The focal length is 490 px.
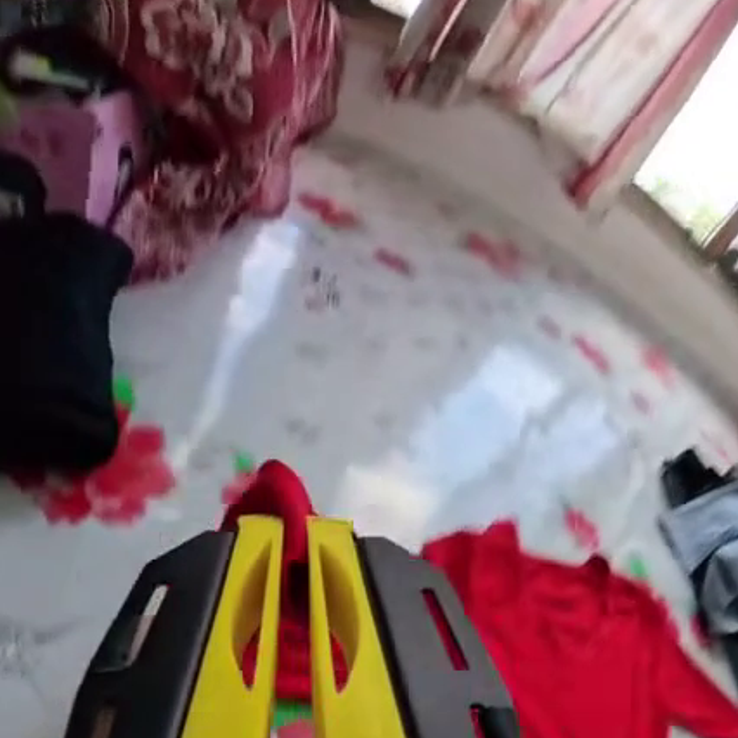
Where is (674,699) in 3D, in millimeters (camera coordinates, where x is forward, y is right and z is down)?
(504, 455, 417)

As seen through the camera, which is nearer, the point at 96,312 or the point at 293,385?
the point at 96,312

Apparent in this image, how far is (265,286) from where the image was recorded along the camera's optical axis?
2.346 feet

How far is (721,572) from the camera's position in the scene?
0.706 m

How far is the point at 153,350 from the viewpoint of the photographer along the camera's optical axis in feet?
1.668

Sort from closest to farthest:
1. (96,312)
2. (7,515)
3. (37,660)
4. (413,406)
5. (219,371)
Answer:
1. (37,660)
2. (7,515)
3. (96,312)
4. (219,371)
5. (413,406)

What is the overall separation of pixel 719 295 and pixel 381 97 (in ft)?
5.231

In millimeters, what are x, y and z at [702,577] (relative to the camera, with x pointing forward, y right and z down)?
(740, 640, 334)

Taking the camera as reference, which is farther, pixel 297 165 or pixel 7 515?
pixel 297 165

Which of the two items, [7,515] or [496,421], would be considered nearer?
[7,515]

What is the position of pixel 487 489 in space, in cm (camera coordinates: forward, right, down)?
(61.7, 15.7, 15.0)

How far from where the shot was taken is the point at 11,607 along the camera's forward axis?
251 millimetres

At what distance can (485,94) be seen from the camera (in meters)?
1.548

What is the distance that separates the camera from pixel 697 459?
3.119 feet

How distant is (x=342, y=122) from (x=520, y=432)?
1.309 meters

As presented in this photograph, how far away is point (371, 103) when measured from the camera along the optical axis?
1.579 m

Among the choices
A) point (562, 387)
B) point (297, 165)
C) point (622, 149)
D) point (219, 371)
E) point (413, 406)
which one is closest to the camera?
point (219, 371)

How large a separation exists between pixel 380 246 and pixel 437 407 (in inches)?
18.83

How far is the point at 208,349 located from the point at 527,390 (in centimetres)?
59.5

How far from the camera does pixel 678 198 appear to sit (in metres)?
1.783

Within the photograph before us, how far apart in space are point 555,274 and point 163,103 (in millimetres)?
1433

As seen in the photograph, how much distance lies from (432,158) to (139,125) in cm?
129.8

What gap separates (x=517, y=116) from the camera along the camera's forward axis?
1.589 metres
